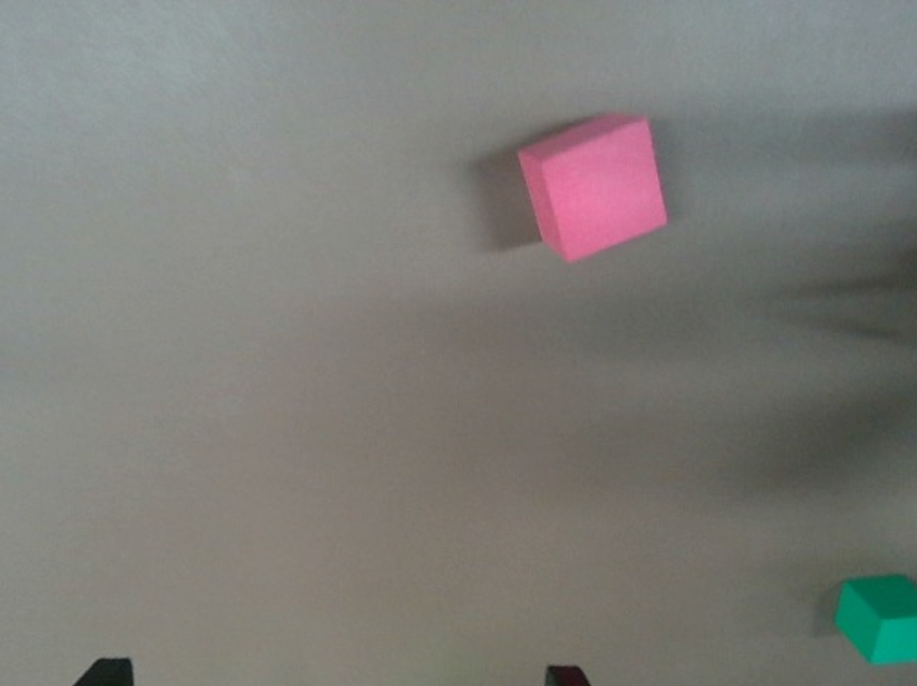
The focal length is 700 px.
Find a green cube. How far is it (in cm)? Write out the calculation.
Position in the image: (889, 618)
Endpoints: (889, 575), (889, 663)
Size in pixels = 663 - 575 = 88 px
True size ≈ 7.3 cm
Depth = focal length * true size / size in pixels = 700 * 7.3 / 88 = 58.1 cm
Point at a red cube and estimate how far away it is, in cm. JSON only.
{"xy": [593, 186], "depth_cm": 38.3}
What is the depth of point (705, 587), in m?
0.592
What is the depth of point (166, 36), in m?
0.394
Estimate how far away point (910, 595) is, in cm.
57.3
